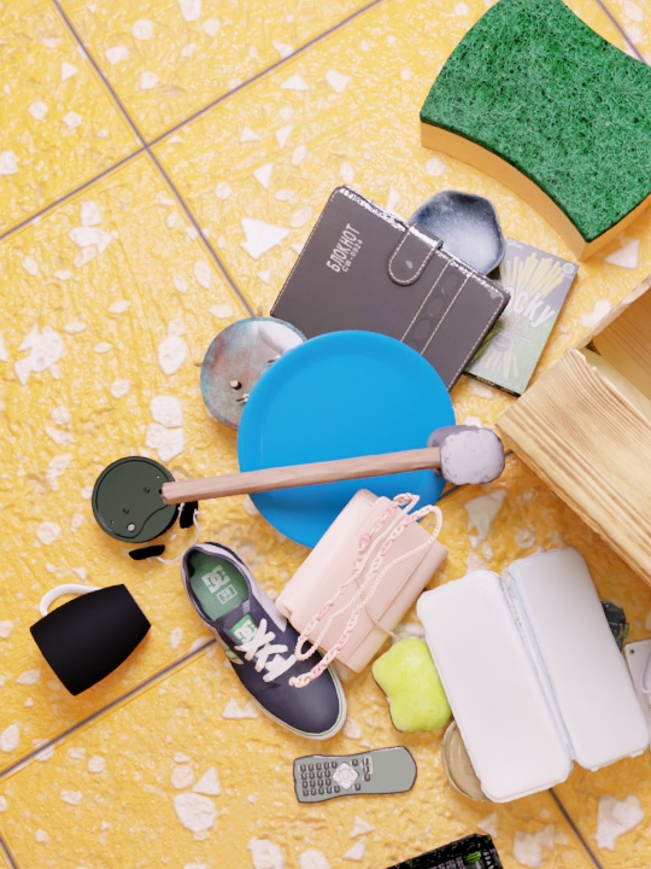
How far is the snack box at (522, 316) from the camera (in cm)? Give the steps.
Endpoints: (542, 250), (490, 385)
True span: about 15.0 cm
Span in pixels = sqrt((542 - 490)^2 + (385 - 250)^2) = 145 px
Focal length: about 1110 px
Depth = focal length * true span / span in pixels = 1110 * 15.0 / 145 = 114.8 cm
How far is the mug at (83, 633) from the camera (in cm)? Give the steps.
Endpoints: (47, 664), (138, 604)
True span: about 10.9 cm
Span in pixels = sqrt((138 - 47)^2 + (664 - 604)^2) = 109 px
Depth = focal length * true span / span in pixels = 1110 * 10.9 / 109 = 111.0 cm
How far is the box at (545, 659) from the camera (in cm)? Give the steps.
Endpoints: (478, 570), (558, 784)
True span: about 21.5 cm
Span in pixels = sqrt((558 - 478)^2 + (784 - 570)^2) = 228 px
Depth = focal length * true span / span in pixels = 1110 * 21.5 / 228 = 104.7 cm
